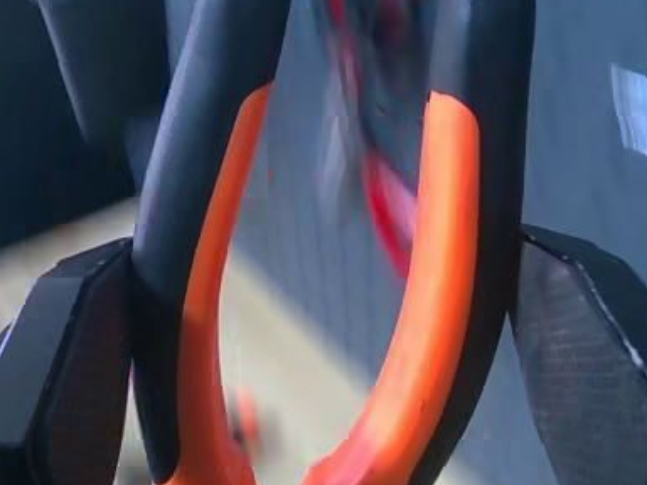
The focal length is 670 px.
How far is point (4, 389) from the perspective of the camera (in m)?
0.07

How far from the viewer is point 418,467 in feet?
0.31

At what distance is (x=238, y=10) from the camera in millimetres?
92

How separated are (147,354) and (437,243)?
43 mm

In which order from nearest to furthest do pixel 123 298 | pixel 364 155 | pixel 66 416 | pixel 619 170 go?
pixel 66 416 → pixel 123 298 → pixel 619 170 → pixel 364 155

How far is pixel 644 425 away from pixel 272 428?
34.6 cm

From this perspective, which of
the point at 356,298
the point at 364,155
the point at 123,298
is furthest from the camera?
the point at 356,298

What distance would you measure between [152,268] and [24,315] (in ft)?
0.06

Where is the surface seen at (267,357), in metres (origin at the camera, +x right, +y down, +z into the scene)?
(-0.038, 0.076, 0.443)

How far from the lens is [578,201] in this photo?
23.2cm

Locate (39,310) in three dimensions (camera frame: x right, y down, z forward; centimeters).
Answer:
(-3.3, 0.8, 7.5)

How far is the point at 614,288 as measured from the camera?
0.08 m

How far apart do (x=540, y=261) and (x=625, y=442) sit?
1.05 inches

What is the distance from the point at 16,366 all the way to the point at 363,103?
0.26 m

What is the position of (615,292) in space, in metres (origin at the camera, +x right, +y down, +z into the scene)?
(0.033, 0.006, 0.079)

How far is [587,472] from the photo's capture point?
0.264 feet

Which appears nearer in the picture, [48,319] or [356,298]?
[48,319]

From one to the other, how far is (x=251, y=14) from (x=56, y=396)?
0.06 metres

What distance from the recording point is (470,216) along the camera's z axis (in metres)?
0.09

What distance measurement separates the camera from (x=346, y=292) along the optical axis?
41.3 cm

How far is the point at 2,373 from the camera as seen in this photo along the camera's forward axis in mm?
67

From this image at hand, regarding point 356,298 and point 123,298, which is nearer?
point 123,298

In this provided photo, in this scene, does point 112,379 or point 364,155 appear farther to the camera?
point 364,155
